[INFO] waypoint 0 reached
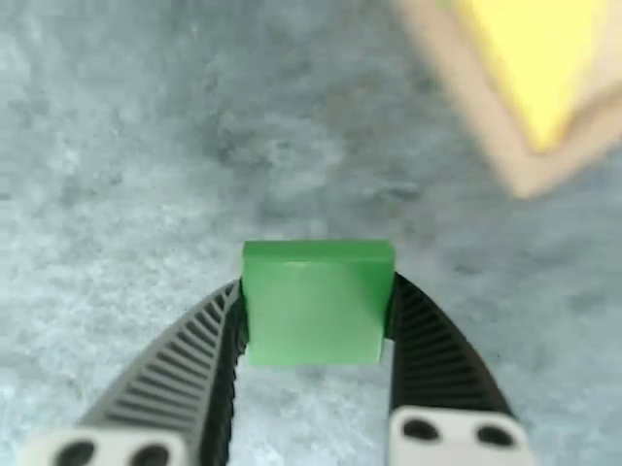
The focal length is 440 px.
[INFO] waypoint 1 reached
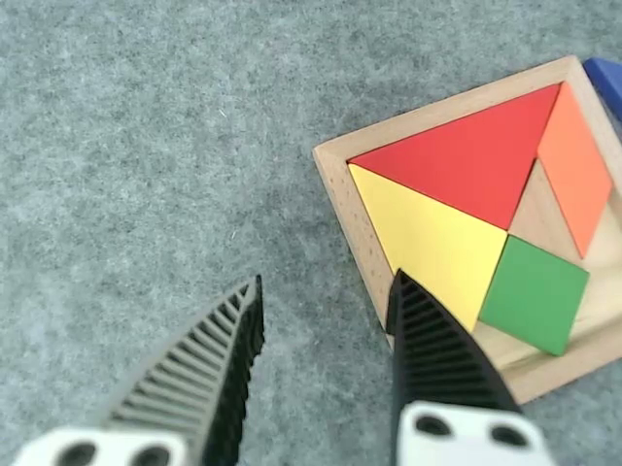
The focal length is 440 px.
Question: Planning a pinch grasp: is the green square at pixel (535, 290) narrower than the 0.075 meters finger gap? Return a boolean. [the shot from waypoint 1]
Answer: true

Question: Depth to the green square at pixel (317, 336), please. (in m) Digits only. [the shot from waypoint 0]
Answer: 0.122

